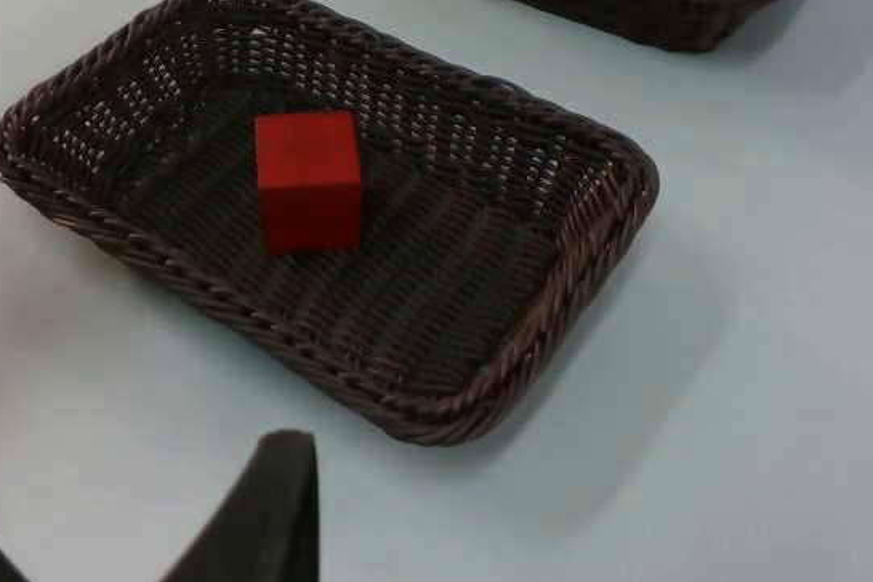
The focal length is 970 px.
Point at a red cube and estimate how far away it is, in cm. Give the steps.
Location: (308, 159)
Edges: (306, 112), (314, 249)
Size in the image = √((314 − 306)² + (249 − 112)²) = 137 px
Real size ≈ 6.8 cm
Distance = focal length × real size ÷ size in the image = 970 × 6.8 ÷ 137 = 48.1 cm
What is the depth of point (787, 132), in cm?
56.1
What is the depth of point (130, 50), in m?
0.531
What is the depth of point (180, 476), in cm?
42.3
